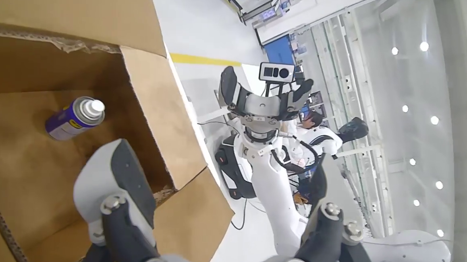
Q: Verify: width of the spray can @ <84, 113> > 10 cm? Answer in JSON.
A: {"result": false}
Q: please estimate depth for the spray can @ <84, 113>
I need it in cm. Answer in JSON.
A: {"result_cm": 25.9}
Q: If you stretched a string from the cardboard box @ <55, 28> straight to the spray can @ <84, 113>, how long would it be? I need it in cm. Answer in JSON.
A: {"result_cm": 10.6}
